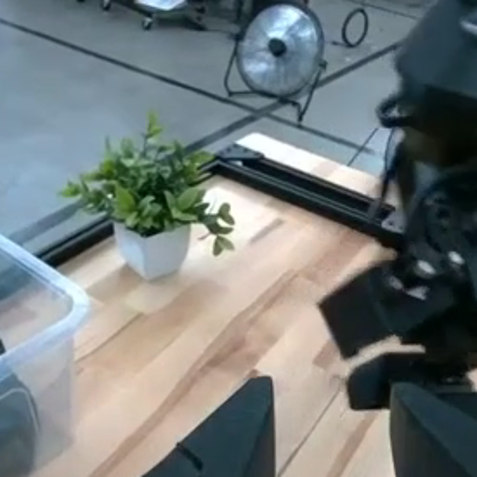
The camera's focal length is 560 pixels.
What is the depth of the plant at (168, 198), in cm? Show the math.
Actual size ~ 16.8 cm
Endpoints: (106, 153), (234, 246)
Size in pixels = sqrt((234 - 106)**2 + (246 - 153)**2) = 158 px
Depth = focal length * actual size / size in pixels = 560 * 16.8 / 158 = 59.5 cm
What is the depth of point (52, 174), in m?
2.524
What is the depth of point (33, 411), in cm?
41.2
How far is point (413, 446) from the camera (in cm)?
9.2
